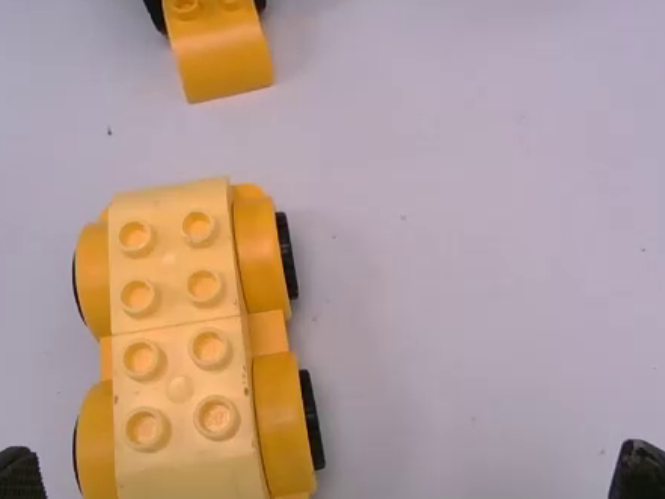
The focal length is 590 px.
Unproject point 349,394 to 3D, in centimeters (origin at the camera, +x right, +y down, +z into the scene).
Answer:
(0.5, 4.2, 17.3)

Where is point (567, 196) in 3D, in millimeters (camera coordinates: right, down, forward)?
(78, -18, 198)

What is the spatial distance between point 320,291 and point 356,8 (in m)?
0.117

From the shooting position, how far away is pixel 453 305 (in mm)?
184

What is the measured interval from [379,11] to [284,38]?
0.039 meters

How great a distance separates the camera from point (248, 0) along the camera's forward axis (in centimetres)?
20.6

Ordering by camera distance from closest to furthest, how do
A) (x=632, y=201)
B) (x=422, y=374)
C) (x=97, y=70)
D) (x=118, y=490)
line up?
(x=118, y=490)
(x=422, y=374)
(x=632, y=201)
(x=97, y=70)

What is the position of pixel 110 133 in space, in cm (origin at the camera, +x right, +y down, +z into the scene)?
(-7.9, -4.2, 21.0)

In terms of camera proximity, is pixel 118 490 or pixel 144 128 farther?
pixel 144 128

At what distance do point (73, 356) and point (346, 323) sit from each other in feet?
0.275

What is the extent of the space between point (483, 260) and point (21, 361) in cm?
14.6

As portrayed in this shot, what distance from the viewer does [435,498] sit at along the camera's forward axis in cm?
16.2

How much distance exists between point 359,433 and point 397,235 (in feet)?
0.208

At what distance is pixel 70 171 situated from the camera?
0.665ft

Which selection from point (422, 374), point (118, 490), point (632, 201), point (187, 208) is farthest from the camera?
point (632, 201)

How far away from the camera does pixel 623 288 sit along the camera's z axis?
185 mm

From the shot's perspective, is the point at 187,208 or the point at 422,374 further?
the point at 422,374

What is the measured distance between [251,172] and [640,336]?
0.134 meters

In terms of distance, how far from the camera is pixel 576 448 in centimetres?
16.7

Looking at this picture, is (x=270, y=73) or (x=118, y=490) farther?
(x=270, y=73)

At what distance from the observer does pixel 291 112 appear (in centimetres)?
21.2

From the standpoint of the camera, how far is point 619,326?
18.1cm

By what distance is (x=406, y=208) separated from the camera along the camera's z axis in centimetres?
19.7
